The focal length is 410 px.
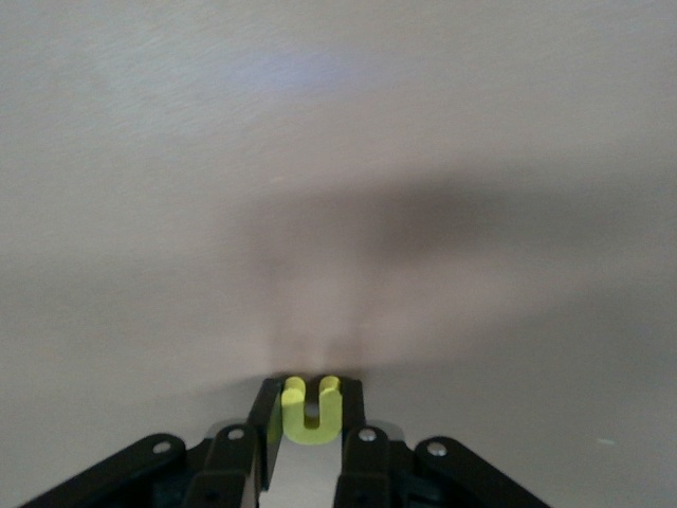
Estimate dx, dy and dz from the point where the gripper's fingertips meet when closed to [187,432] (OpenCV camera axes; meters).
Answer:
(-0.053, 0.014, 0.005)

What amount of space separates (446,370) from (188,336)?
0.330ft

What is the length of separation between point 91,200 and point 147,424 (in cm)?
9.3

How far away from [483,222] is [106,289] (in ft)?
0.463

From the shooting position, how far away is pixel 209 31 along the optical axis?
0.129 m

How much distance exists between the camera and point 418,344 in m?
0.155

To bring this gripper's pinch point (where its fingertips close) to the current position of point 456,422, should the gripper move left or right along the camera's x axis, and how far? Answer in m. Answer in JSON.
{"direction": "right", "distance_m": 0.057}

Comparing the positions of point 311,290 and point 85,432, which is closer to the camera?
point 311,290

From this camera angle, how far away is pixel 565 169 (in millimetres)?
137

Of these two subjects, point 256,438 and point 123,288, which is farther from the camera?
point 123,288

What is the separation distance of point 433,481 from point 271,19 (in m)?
0.141

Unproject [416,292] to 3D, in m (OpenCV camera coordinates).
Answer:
(0.027, 0.014, 0.150)

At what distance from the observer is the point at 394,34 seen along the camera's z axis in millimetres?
128

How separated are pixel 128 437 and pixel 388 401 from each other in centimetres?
11.0

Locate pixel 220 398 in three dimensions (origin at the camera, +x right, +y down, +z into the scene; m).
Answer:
(-0.048, 0.057, 0.164)

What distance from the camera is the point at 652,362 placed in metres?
0.154

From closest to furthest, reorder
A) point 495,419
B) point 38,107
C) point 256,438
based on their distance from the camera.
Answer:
point 256,438, point 38,107, point 495,419

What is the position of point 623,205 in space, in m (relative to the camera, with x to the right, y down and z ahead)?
(0.097, -0.017, 0.139)

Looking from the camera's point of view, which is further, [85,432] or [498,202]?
[85,432]

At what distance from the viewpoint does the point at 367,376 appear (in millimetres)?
159

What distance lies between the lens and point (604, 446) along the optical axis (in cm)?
16.4

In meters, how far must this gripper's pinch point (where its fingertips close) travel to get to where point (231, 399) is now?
0.033

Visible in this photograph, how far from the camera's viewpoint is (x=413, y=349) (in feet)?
0.511

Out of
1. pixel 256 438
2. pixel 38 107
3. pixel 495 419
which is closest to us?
pixel 256 438

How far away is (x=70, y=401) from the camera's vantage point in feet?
0.549

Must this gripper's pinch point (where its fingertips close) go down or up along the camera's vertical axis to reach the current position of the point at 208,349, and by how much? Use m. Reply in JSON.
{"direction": "up", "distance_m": 0.023}

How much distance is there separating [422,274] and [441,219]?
0.021 meters
